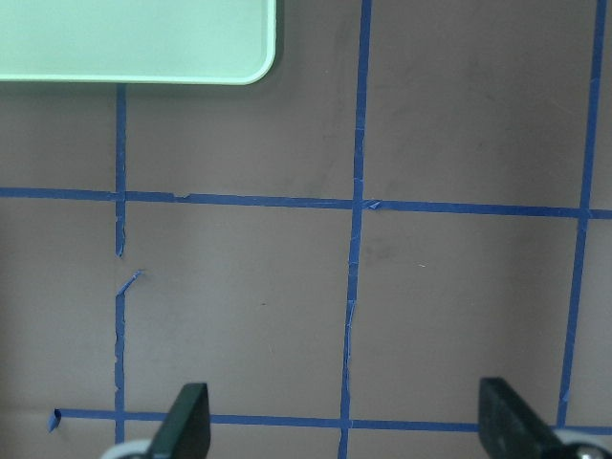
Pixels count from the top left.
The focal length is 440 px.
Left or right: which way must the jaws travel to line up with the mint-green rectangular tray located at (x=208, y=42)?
left

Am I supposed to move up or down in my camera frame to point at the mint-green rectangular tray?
up

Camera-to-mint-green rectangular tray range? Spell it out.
forty-four centimetres

